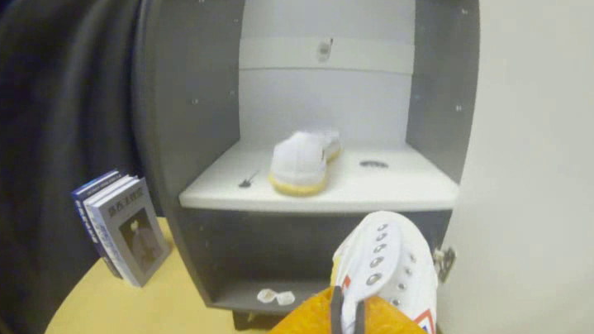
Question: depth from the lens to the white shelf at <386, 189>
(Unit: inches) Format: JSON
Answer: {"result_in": 12.5}

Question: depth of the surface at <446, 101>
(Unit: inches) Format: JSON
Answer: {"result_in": 13.8}

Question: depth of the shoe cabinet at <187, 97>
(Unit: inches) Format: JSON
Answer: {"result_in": 12.6}

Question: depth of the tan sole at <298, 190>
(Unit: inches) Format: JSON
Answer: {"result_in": 11.7}

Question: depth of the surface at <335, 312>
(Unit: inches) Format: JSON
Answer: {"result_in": 4.4}

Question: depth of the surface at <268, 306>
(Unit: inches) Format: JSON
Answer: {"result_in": 13.8}

